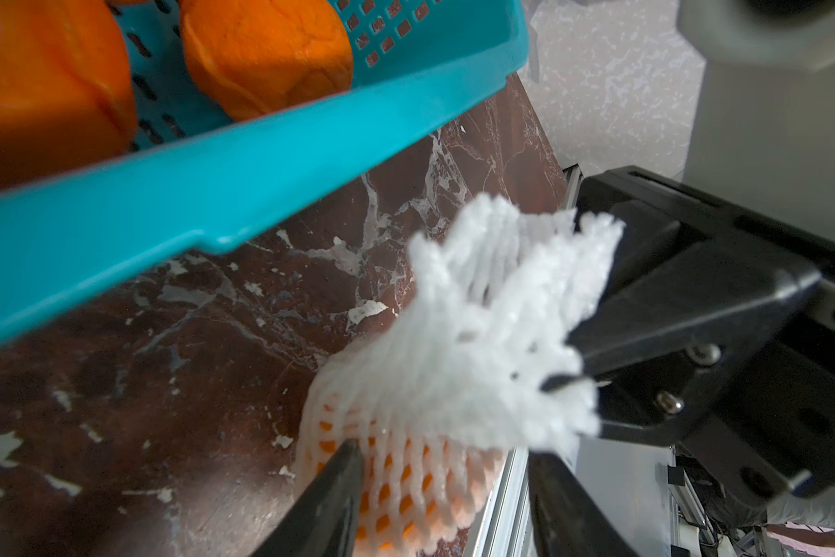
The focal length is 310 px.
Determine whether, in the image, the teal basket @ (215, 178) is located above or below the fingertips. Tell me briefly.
In the image, the teal basket @ (215, 178) is above the fingertips.
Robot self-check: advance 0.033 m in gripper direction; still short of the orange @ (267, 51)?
yes
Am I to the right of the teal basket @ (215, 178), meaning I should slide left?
yes
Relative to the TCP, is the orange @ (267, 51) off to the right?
no
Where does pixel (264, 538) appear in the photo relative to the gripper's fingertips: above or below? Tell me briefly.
Pixel (264, 538) appears below the gripper's fingertips in the photo.
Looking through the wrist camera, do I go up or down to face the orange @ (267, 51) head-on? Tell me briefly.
Shift up, then it points at the orange @ (267, 51).
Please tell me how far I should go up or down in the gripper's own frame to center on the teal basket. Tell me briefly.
Shift 0.079 m up to line up.
